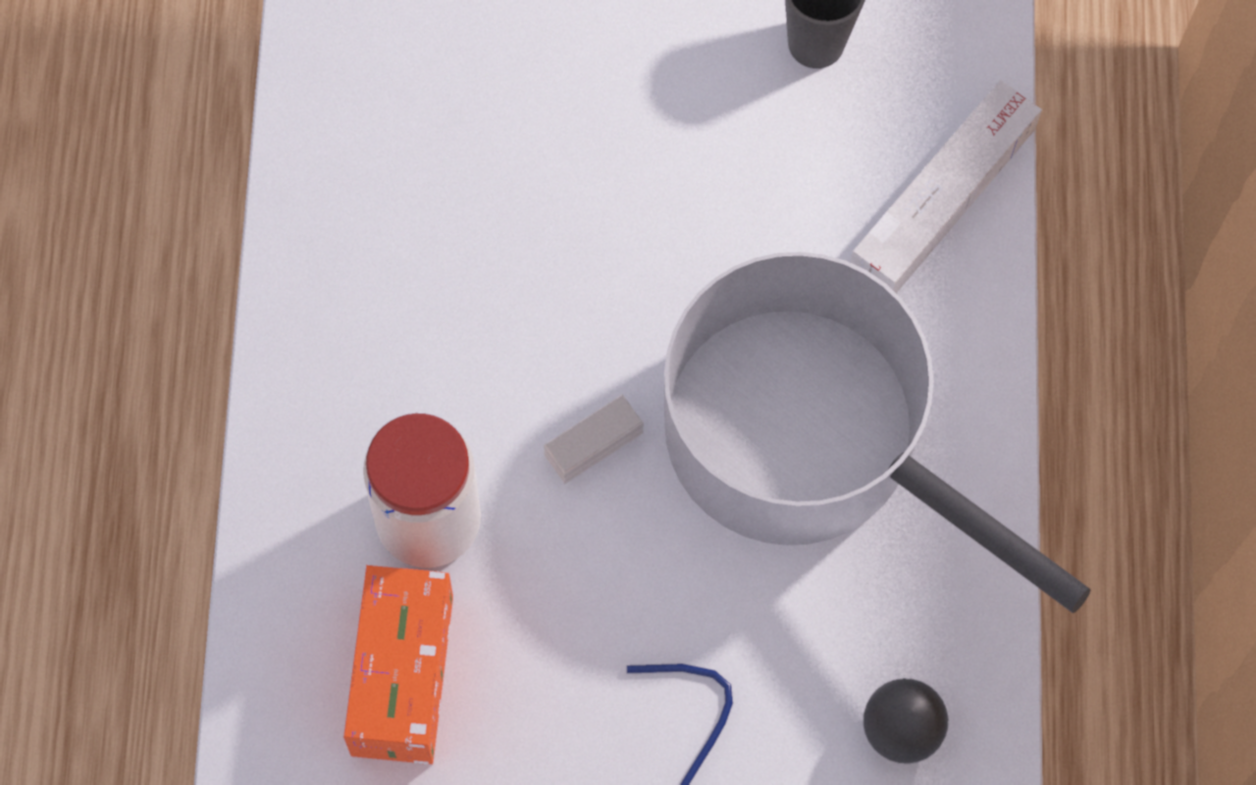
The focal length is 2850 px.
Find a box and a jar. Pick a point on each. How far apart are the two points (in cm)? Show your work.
Box: pixel (398, 664), depth: about 208.4 cm
Jar: pixel (422, 490), depth: about 204.6 cm
Offset across the image: about 13.1 cm
Depth offset = 208.4 - 204.6 = 3.8 cm
Distance = sqrt(offset across the image^2 + depth offset^2) = sqrt(13.1^2 + 3.8^2) = 13.6 cm
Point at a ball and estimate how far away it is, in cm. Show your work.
Position in the image: (906, 720)
Edges: (868, 700), (942, 741)
Apparent span = sqrt((942 - 868)^2 + (741 - 700)^2) = 85 px
Actual span: about 6.1 cm
Distance = focal length * actual span / apparent span = 2850 * 6.1 / 85 = 204.5 cm
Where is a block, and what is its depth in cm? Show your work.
Position in the image: (594, 439)
Edges: (552, 465), (635, 411)
Apparent span = sqrt((635 - 552)^2 + (465 - 411)^2) = 99 px
Actual span: about 7.7 cm
Distance = focal length * actual span / apparent span = 2850 * 7.7 / 99 = 221.7 cm
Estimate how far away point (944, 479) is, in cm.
220.8
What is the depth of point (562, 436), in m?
2.185
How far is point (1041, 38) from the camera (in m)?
3.168
